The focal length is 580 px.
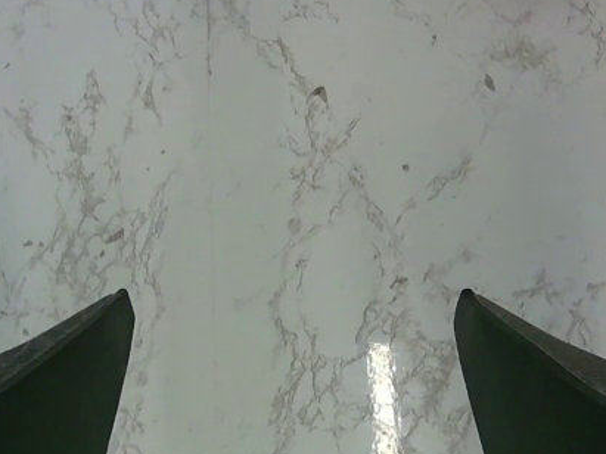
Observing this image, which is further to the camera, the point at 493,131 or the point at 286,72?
the point at 286,72

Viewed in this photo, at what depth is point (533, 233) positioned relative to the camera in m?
0.366

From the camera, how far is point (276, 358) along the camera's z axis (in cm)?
43.9

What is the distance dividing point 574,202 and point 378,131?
5.71 inches

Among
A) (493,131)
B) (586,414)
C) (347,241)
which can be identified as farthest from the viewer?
(347,241)

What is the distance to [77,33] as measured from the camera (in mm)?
621

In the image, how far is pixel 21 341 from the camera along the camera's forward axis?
1.913 ft

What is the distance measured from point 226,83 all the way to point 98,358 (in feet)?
1.361

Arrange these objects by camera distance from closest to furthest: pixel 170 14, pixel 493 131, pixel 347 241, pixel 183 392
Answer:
pixel 493 131 → pixel 347 241 → pixel 183 392 → pixel 170 14

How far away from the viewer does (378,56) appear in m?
0.440

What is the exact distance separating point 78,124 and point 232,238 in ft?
0.787

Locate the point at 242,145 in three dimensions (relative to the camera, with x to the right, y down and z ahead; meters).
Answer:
(-0.051, -0.069, 0.488)

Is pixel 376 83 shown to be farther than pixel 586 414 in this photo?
Yes

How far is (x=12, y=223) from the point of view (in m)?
0.621

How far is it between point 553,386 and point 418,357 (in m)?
0.303

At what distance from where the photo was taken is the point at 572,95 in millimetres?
368

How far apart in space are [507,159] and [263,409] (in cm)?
25.3

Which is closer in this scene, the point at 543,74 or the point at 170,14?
the point at 543,74

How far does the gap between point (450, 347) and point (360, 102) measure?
7.57 inches

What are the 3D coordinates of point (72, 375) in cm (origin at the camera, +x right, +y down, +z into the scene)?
(-4.4, 2.9, 11.0)

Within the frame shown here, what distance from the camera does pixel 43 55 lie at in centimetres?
64.5

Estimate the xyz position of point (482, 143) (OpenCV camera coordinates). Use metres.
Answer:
(0.122, -0.056, 0.391)

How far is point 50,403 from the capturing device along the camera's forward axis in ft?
0.330
